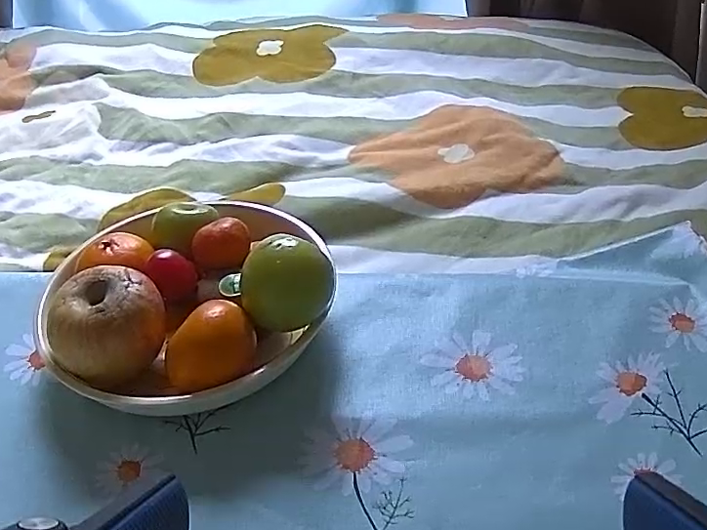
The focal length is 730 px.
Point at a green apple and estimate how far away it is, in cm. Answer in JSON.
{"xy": [284, 279], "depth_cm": 40.7}
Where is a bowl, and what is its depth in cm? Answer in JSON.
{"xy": [279, 349], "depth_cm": 43.7}
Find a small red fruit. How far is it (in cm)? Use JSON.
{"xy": [171, 270], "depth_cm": 43.9}
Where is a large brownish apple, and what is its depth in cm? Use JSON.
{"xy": [105, 319], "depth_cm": 38.5}
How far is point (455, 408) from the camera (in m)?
0.424
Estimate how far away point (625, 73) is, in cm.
122.8
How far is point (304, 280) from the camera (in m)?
0.409
